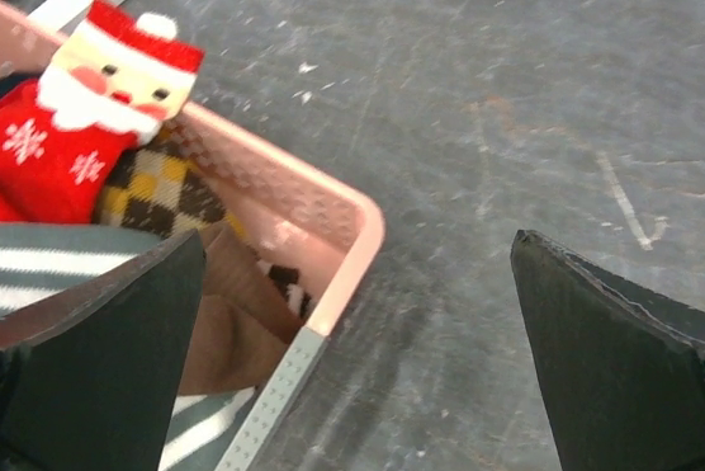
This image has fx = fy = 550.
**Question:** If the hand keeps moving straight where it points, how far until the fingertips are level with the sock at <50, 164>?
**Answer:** roughly 8.8 cm

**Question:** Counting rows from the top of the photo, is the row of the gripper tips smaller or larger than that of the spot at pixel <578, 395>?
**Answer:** smaller

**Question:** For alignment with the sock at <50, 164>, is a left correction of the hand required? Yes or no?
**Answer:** yes

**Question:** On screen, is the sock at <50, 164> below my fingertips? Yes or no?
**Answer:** no

